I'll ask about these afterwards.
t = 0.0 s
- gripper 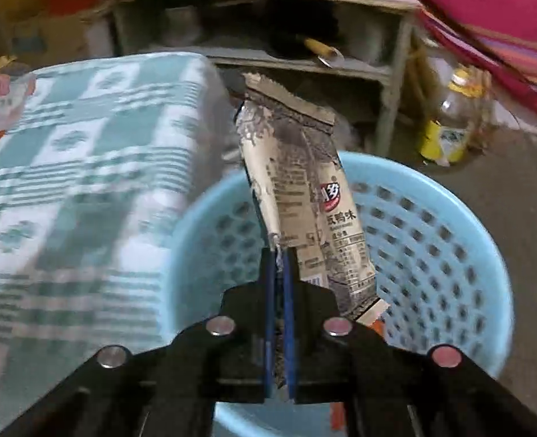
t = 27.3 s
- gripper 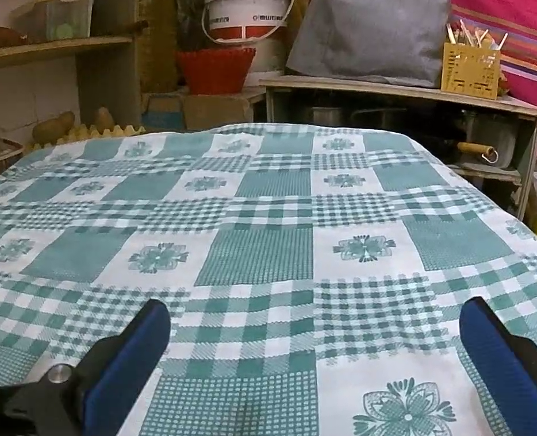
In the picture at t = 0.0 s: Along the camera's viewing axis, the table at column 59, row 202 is 303 millimeters out.
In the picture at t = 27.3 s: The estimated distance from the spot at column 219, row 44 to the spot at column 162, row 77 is 214 millimeters.
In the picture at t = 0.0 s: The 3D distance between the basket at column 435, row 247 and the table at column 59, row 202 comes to 362 millimeters.
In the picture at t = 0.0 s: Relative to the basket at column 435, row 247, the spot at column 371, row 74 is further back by 456 millimeters.
